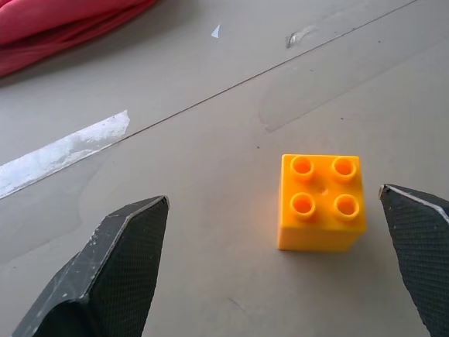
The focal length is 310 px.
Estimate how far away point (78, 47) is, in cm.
20.5
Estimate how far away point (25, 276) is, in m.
0.138
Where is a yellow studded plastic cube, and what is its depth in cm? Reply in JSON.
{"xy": [321, 201], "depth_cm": 11.1}
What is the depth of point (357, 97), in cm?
17.5
